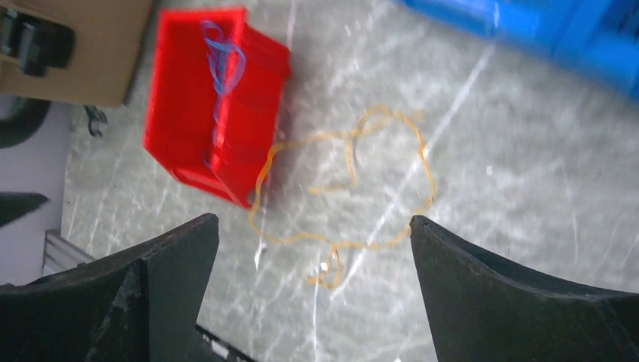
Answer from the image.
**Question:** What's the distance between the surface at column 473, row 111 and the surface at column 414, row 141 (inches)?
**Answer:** 2.0 in

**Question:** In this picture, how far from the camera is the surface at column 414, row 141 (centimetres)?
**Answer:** 27.6 cm

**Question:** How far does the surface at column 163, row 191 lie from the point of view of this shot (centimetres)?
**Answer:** 45.7 cm

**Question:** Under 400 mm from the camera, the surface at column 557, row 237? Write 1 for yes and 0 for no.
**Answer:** 1

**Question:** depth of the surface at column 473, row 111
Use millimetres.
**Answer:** 252 mm

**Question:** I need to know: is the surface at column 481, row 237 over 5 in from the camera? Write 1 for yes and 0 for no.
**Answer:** 1

